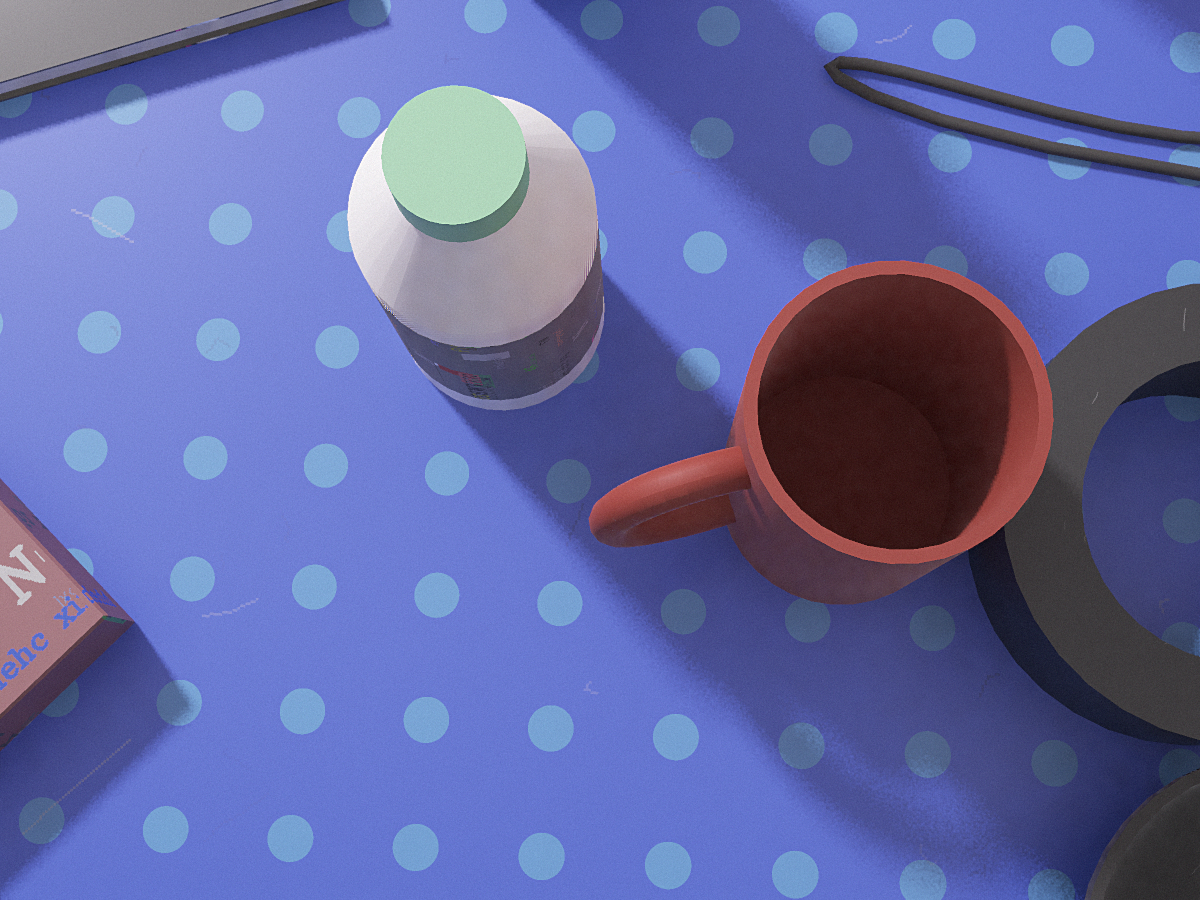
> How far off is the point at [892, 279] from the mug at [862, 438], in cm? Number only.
10.4
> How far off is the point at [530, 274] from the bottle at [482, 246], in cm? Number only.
1.6
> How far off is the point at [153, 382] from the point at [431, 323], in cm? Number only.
12.9
